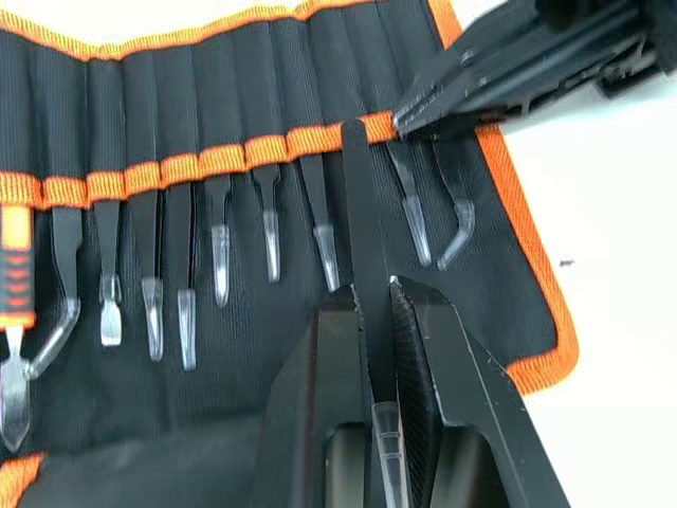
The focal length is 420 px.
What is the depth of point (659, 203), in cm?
14.0
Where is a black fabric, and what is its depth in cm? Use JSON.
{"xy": [99, 397], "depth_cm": 13.0}
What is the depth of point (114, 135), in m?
0.154
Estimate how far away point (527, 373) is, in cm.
12.3
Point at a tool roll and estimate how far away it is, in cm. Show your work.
Location: (172, 159)
Endpoints: (35, 260), (540, 245)
Apparent span = sqrt((540 - 35)^2 + (260 - 245)^2) = 505 px
True span: about 16.7 cm
Depth = focal length * true span / apparent span = 420 * 16.7 / 505 = 13.9 cm
